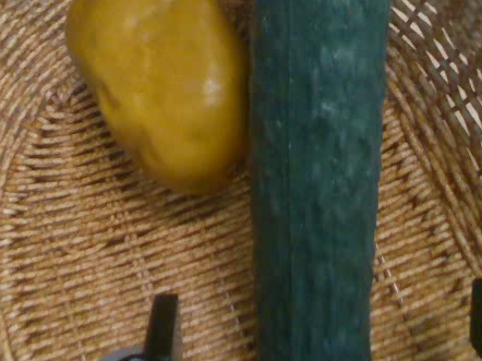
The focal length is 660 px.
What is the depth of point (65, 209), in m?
0.268
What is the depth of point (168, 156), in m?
0.216
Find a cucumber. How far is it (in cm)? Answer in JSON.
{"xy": [321, 154], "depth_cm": 18.1}
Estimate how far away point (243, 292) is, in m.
0.244
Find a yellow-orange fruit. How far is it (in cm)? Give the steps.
Pixel: (163, 71)
Opposite edges: (100, 110), (238, 38)
Size in pixels = sqrt((238 - 100)**2 + (110 - 38)**2) = 156 px
Physical size ~ 5.2 cm
Depth = focal length * physical size / size in pixels = 660 * 5.2 / 156 = 22.0 cm
